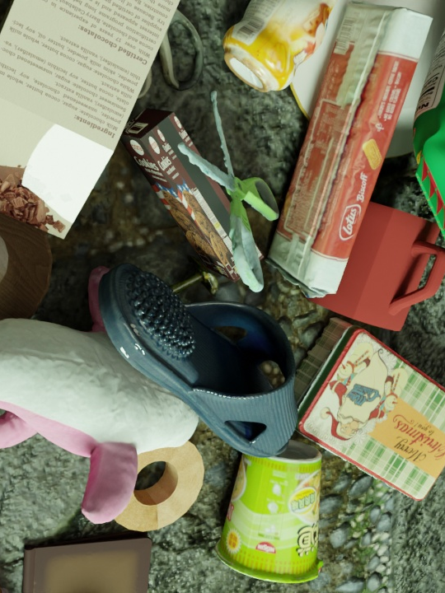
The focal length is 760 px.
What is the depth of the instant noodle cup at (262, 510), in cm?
69.8
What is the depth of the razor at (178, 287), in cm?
62.0
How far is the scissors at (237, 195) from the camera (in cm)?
57.5
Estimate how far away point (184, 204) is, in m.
0.578
